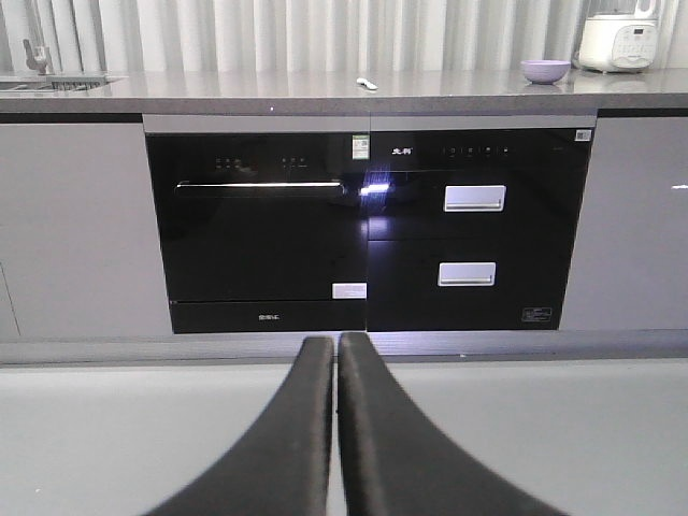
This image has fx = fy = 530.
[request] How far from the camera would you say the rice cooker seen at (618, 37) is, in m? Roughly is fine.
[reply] Roughly 1.68m from the viewpoint.
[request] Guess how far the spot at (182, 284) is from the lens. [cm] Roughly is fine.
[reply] Around 153cm.
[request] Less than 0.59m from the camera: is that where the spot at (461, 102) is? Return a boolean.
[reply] False
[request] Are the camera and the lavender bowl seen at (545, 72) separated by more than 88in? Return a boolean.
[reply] False
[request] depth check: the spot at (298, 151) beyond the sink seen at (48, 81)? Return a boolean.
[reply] False
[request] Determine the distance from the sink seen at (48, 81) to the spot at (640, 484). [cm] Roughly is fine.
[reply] Approximately 194cm.
